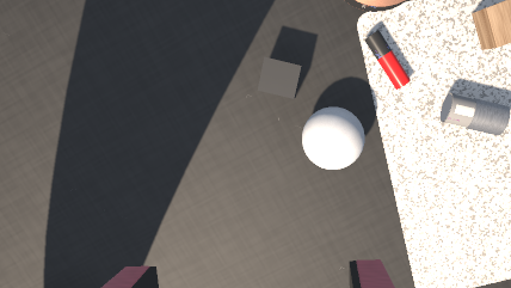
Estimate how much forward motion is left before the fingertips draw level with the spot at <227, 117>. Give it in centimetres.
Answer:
Depth-wise, along the approach, the spot at <227, 117> lies in front of the fingers by 23.6 cm.
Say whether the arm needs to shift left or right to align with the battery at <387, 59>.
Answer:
With respect to the fingers, the battery at <387, 59> is located on the right.
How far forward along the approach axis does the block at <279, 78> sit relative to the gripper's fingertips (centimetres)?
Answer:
Measured along the approach axis, the fingertips are short of the block at <279, 78> by 20.1 cm.
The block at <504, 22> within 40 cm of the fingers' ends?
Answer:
yes
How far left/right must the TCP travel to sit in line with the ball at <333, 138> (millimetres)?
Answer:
The side offset from the fingertips to the ball at <333, 138> works out to 34 mm right.
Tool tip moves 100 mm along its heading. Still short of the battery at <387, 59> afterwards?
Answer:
yes
